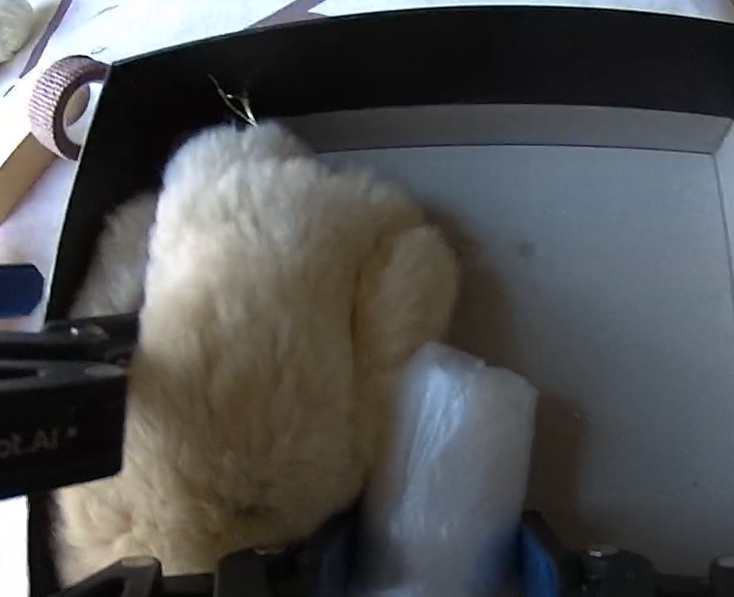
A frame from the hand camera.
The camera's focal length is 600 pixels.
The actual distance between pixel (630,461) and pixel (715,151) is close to 11 cm.
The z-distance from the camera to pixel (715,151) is 18 cm.
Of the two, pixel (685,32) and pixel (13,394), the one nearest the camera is pixel (13,394).
